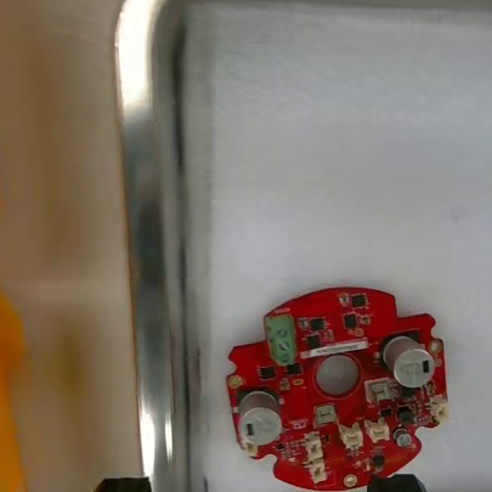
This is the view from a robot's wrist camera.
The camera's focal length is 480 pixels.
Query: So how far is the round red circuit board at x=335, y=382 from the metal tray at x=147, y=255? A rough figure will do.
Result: About 10 cm.
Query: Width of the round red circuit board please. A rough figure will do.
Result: About 9 cm.
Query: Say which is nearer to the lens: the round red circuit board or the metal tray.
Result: The metal tray.
